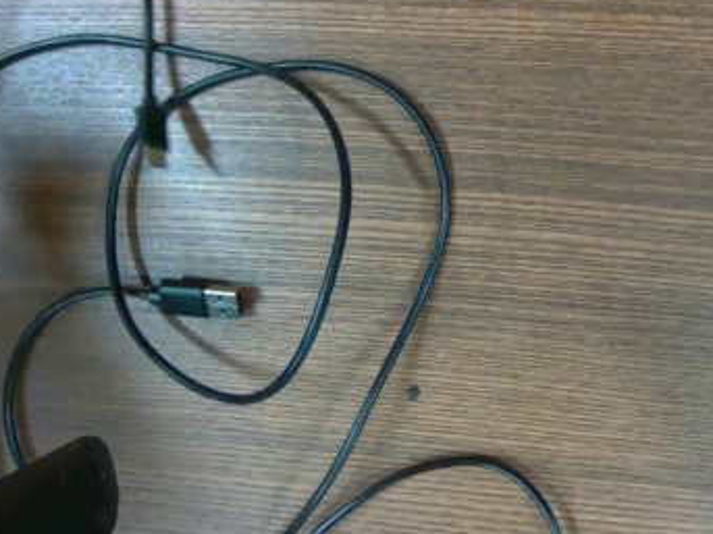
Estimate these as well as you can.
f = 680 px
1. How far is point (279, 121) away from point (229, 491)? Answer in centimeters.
14 cm
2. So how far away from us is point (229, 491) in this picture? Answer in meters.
0.27 m
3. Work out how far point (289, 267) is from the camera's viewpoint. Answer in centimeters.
26 cm
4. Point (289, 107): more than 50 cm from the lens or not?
Nope
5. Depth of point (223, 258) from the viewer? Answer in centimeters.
26 cm
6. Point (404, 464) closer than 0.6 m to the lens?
Yep
